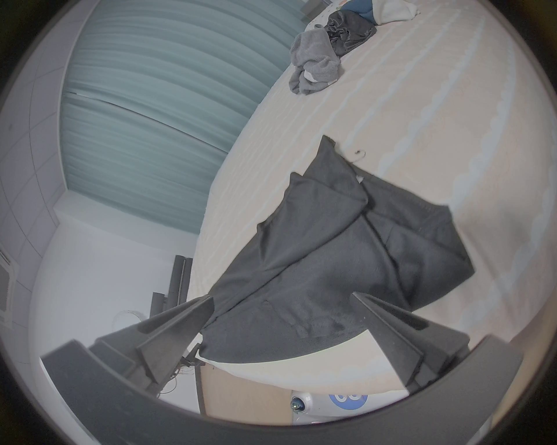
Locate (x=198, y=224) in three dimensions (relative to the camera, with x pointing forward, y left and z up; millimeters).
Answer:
(2248, 1281, -30)

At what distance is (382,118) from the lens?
146 mm

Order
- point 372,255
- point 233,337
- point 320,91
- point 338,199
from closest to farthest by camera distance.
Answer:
point 372,255 → point 338,199 → point 233,337 → point 320,91

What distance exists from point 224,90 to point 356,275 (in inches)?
64.28

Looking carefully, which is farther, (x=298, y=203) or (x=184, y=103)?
(x=184, y=103)

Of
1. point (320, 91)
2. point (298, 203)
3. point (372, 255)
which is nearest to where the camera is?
point (372, 255)

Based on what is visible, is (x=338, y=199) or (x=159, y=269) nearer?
(x=338, y=199)

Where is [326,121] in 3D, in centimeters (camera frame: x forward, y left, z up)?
(23.8, -8.9, 18.7)

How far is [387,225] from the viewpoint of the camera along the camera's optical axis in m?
0.113

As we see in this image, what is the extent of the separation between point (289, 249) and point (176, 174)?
192.3 cm

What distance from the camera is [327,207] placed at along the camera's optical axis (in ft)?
0.569

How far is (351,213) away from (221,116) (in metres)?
1.591

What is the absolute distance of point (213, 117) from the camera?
1193 mm

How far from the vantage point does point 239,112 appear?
3.973 feet

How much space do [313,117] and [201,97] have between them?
1.418 m

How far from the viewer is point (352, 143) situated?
0.180m

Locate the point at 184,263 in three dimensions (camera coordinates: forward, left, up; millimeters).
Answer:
(2082, 1478, -634)

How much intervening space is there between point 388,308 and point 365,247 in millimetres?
68

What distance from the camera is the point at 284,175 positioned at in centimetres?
29.7

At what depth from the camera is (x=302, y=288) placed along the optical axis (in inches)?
6.30

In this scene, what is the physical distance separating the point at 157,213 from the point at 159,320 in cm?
255.5

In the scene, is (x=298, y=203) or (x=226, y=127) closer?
(x=298, y=203)

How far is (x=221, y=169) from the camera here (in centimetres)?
122.9
